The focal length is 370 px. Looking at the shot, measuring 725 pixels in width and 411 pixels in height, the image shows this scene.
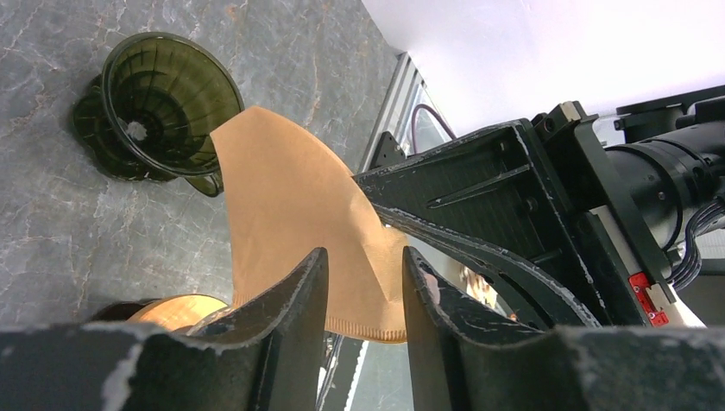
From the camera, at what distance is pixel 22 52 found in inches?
10.60

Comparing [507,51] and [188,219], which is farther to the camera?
[507,51]

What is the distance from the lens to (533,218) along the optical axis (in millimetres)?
166

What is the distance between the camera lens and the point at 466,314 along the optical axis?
0.080 m

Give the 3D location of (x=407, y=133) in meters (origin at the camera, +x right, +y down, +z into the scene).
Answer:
(0.086, -0.136, 0.706)

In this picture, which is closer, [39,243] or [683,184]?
[683,184]

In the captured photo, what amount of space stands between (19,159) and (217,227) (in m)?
0.157

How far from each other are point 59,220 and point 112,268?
0.052 metres

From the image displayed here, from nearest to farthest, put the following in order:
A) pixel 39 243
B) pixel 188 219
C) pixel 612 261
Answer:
pixel 612 261 → pixel 39 243 → pixel 188 219

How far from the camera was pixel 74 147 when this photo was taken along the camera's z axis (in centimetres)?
28.7

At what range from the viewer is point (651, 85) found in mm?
657

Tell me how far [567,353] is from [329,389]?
0.494 m

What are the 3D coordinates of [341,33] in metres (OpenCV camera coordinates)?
(-0.033, -0.267, 0.578)

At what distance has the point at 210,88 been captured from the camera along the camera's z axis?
1.021 feet

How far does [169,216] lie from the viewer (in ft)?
1.112

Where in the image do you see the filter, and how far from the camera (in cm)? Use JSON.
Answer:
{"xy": [291, 215], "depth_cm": 17.8}

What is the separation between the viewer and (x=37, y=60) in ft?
0.903

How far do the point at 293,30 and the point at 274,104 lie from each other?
11.7 cm
